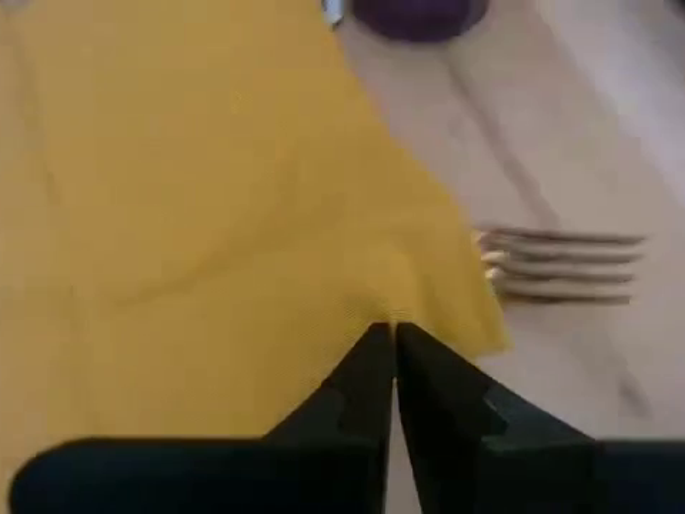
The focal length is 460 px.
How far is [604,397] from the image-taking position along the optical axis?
0.13m

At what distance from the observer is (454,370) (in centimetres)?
7.8

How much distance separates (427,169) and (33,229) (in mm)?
142

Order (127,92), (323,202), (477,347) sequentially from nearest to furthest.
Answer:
(477,347) < (323,202) < (127,92)

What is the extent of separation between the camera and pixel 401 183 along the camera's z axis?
162 mm

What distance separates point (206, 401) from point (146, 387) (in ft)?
0.06

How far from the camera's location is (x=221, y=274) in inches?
6.00

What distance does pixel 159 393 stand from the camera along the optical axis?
0.452 ft

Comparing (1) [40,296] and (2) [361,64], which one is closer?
(1) [40,296]

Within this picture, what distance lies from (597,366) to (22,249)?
0.628 feet

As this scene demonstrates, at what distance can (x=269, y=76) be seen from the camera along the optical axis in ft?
0.60

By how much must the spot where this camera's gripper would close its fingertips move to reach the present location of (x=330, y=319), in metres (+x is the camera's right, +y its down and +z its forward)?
(-0.015, 0.000, 0.035)

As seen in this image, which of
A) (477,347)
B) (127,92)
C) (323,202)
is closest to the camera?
(477,347)

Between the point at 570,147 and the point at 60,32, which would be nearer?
the point at 570,147

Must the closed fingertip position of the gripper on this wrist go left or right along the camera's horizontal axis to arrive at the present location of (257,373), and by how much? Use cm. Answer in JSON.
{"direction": "left", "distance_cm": 3.6}

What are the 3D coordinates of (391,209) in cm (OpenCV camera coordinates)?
(1.6, -1.6, 15.5)

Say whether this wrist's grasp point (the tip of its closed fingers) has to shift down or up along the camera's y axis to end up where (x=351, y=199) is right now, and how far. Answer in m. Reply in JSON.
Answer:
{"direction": "up", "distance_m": 0.039}

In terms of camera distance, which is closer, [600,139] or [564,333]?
[564,333]

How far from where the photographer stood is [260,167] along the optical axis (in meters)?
0.17

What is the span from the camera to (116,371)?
14.1 centimetres

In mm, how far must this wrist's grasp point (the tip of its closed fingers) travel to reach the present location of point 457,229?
56

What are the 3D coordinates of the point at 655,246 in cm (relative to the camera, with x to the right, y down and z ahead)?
(10.1, -0.3, 14.9)

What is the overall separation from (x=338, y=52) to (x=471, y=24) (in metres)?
0.06

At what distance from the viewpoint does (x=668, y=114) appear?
0.557 ft

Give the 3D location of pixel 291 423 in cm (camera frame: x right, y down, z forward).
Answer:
(-0.7, 2.2, 6.2)

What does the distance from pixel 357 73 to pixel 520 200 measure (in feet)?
0.27
